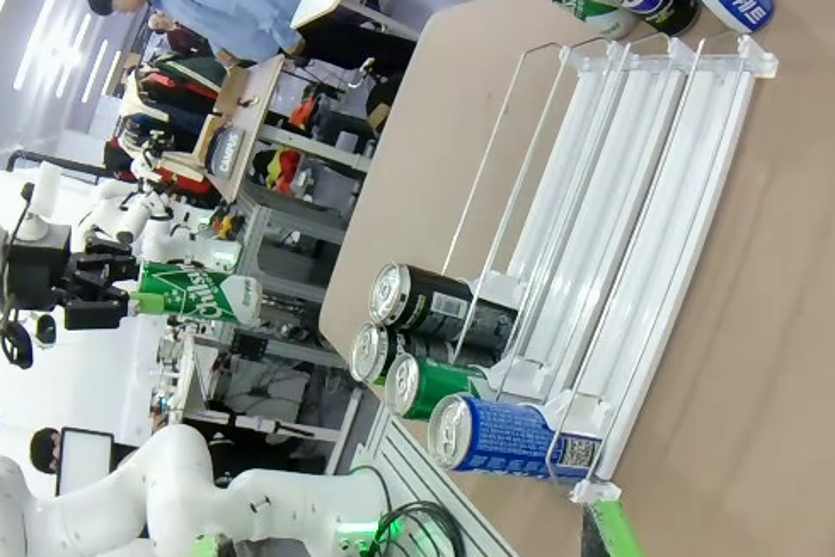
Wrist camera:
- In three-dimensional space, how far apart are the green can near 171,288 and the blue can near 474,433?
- 14.5 inches
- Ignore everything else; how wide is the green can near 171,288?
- 2.0 inches
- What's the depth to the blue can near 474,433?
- 16.0 inches
